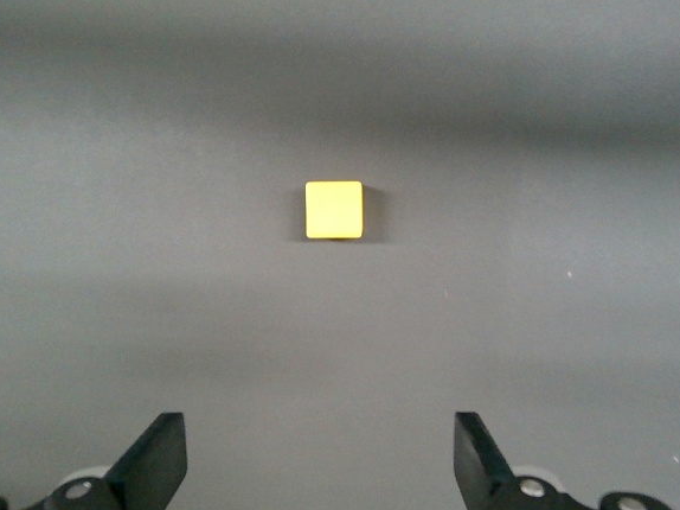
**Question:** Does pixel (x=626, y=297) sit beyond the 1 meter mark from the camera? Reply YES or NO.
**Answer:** NO

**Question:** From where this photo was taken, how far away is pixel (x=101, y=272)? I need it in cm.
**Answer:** Approximately 48.3 centimeters

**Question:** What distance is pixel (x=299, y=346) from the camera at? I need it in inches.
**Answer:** Approximately 19.0 inches

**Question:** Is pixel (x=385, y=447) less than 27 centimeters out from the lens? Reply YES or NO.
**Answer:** NO

